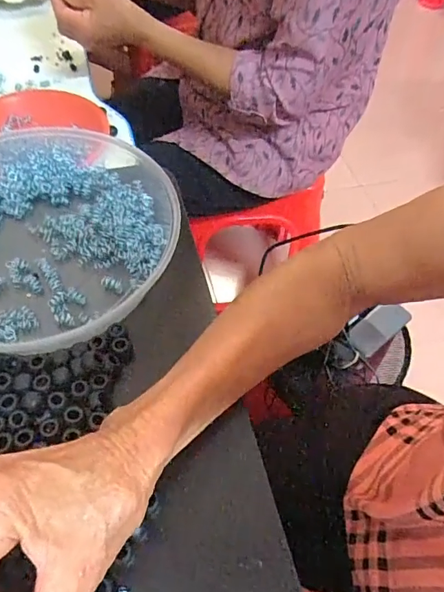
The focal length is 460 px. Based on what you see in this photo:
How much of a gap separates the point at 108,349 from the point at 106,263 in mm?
86

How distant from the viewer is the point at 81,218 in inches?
15.65

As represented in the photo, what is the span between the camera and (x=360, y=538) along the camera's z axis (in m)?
0.384

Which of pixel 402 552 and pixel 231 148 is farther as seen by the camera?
pixel 231 148

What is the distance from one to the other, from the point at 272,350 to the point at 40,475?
0.167 m

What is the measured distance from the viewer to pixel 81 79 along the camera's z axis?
2.437 feet

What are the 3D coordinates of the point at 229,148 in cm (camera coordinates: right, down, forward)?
(1.1, -23.6, 74.2)

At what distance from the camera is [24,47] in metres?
0.783

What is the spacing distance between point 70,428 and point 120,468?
0.083m

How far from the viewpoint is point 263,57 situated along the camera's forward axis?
23.99 inches

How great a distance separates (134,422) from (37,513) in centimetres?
6.5

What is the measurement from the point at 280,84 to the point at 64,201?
354 mm

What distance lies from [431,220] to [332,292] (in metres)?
0.079

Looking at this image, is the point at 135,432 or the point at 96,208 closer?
the point at 135,432

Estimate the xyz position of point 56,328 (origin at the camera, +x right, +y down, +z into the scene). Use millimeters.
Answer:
(-127, 25, 345)

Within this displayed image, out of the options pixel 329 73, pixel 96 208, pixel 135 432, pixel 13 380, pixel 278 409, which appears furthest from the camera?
pixel 329 73

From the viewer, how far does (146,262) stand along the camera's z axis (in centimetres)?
37.8

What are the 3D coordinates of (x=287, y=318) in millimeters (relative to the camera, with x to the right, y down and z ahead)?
(44, 15, 320)

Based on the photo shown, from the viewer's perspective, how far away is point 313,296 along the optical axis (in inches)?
12.95

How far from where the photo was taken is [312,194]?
34.98 inches

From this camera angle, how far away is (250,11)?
652 millimetres

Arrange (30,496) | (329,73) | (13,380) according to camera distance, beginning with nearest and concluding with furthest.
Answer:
(30,496)
(13,380)
(329,73)

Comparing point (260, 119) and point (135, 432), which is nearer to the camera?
point (135, 432)
